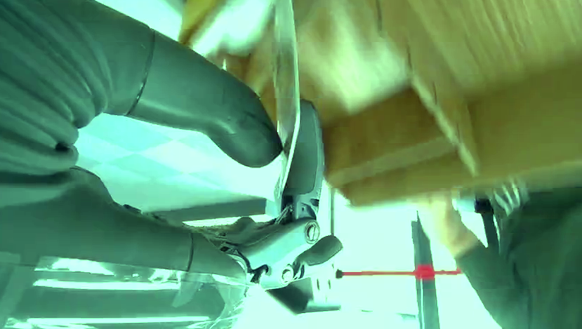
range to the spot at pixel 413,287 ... 282.7 centimetres
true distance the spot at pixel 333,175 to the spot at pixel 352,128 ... 3.7 centimetres
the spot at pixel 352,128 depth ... 22.1 centimetres
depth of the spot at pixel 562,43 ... 16.2 centimetres
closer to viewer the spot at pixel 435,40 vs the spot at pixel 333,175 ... the spot at pixel 435,40
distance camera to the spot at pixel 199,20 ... 17.1 centimetres
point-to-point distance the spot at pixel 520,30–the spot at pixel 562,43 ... 2.3 centimetres
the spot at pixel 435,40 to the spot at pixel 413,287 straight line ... 311.2 centimetres
